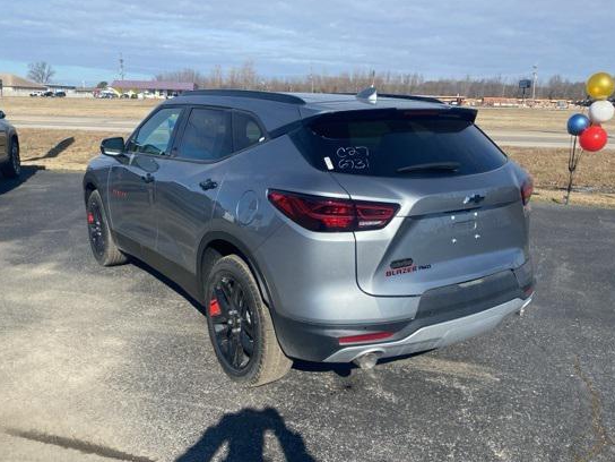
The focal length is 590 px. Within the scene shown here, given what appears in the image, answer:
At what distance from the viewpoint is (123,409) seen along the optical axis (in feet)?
11.0

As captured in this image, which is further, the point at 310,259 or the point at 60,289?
the point at 60,289

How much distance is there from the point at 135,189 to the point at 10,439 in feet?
7.27

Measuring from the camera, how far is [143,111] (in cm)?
4921

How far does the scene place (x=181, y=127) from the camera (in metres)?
4.37

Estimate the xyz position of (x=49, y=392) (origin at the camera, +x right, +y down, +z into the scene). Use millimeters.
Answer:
(-1527, 952, 3521)

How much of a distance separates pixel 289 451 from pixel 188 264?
1.56 m

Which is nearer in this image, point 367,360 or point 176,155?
point 367,360

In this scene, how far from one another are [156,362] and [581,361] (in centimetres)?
287

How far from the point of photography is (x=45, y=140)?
67.2 feet

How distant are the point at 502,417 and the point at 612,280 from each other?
322cm

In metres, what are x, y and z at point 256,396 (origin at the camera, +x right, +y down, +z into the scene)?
(-0.30, 0.98, 3.48)

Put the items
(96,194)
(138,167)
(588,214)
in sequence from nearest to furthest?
(138,167), (96,194), (588,214)

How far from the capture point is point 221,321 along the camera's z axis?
3685 millimetres

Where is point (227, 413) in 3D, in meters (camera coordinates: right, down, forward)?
(-0.44, 1.02, 3.29)

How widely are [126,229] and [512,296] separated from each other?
323cm

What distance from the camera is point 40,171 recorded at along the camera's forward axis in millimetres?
12597

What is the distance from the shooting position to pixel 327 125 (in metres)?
3.18

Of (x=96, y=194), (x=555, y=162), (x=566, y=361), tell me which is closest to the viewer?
(x=566, y=361)

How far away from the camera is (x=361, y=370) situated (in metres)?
3.81

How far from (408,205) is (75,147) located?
58.9 ft

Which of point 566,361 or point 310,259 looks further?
point 566,361

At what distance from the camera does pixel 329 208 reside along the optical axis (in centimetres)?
283
